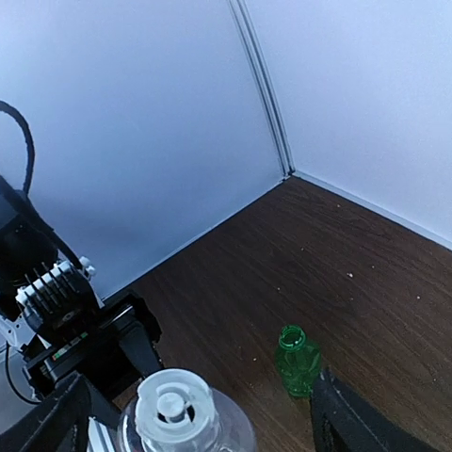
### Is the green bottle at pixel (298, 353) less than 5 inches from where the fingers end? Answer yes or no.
no

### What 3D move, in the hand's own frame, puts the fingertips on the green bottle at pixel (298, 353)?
4.7 inches right, then 7.5 inches down, then 7.6 inches forward

